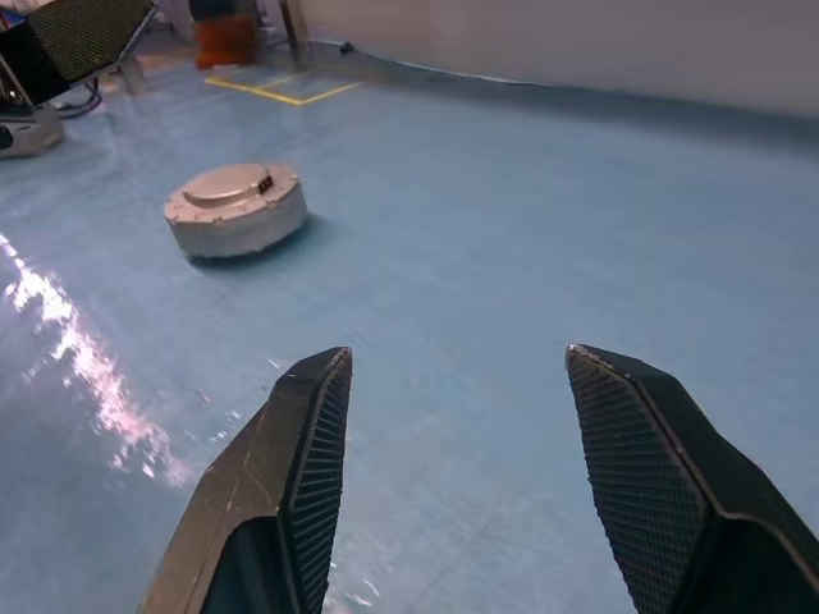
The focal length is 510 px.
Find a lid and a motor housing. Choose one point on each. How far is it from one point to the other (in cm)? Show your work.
Lid: pixel (228, 186), depth ~ 38.4 cm
Motor housing: pixel (234, 212), depth ~ 36.8 cm
Offset in the image plane ~ 2.6 cm
Depth offset = 38.4 - 36.8 = 1.6 cm
Total distance = sqrt(offset in the image plane**2 + depth offset**2) = sqrt(2.6**2 + 1.6**2) = 3.1 cm
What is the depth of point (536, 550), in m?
0.194
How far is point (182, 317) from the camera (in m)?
0.344
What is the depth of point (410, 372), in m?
0.277
